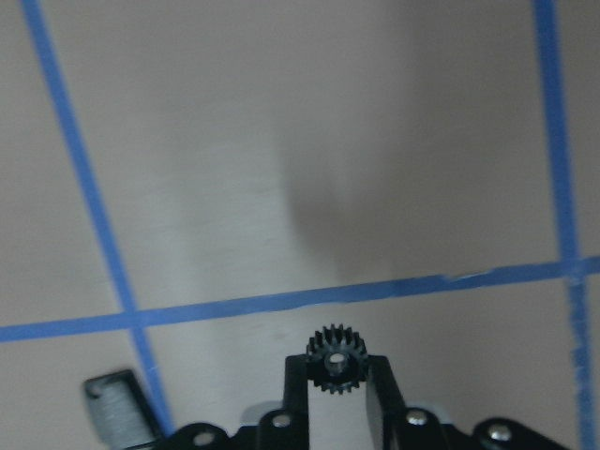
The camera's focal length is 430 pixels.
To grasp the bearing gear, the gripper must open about 0.022 m.
